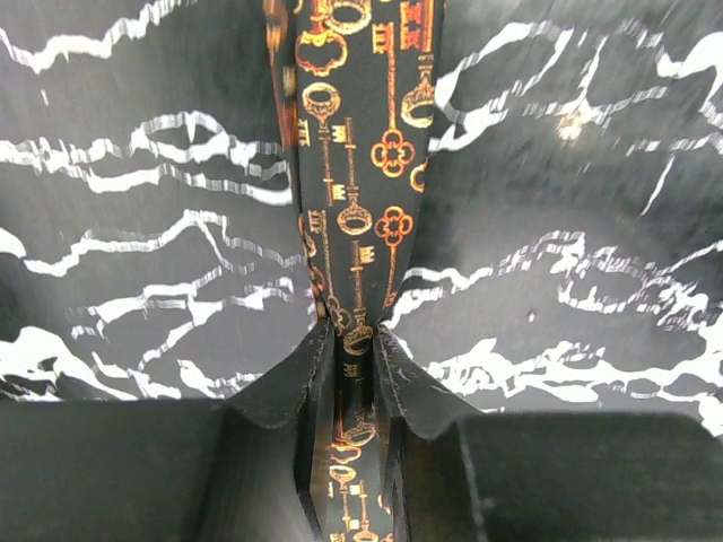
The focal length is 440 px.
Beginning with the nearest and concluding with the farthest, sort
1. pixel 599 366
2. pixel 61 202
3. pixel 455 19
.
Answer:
pixel 455 19
pixel 61 202
pixel 599 366

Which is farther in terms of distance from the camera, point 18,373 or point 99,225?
point 18,373

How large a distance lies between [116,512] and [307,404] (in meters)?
0.051

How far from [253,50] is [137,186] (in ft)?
0.178

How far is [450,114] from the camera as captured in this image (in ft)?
0.373

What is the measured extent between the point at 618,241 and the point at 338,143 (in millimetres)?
87

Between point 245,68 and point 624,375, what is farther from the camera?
point 624,375

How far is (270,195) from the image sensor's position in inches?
5.07

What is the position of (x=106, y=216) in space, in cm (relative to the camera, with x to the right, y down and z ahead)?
(-8.0, -1.8, 13.6)

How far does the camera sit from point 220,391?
0.572 ft

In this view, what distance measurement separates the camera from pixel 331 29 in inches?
3.92

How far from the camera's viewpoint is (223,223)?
135 mm

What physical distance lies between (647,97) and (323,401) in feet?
0.357

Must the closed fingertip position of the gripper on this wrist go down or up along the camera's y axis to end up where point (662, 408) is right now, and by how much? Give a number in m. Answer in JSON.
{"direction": "down", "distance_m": 0.031}

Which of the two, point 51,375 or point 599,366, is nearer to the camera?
point 599,366

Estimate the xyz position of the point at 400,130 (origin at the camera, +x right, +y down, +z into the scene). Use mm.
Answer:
(9, -36, 109)

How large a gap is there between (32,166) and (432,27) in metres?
0.120

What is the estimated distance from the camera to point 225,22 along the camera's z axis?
105 mm

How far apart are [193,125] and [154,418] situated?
10.5 cm

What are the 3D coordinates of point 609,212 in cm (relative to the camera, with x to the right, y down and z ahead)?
(7.0, -1.8, 12.5)

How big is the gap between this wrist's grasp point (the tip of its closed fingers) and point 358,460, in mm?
46

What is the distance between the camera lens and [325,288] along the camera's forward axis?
0.429ft

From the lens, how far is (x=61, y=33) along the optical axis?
109mm

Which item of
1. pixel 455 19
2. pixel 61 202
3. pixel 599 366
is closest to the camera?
pixel 455 19

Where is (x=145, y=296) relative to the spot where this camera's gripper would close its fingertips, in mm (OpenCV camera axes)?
(-74, -12, 2)

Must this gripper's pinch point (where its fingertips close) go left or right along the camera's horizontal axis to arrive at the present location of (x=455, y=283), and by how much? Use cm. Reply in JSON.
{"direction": "right", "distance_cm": 3.1}

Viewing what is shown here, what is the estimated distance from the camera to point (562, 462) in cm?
3.2
